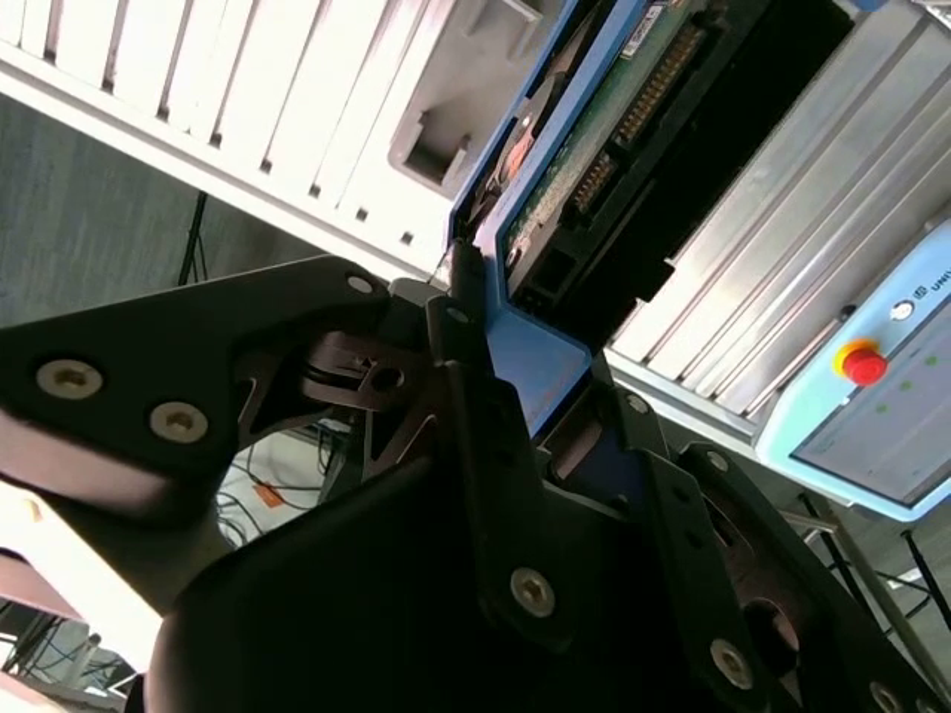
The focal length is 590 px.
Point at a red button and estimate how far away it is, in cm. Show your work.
Location: (864, 364)
Endpoints: (852, 353), (878, 379)
Apparent span = sqrt((878 - 852)**2 + (379 - 353)**2) = 37 px
True span ~ 2.8 cm
Distance = focal length * true span / apparent span = 590 * 2.8 / 37 = 44.6 cm
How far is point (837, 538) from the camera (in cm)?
153.8
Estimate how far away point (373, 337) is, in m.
0.11
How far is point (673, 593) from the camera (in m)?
0.08
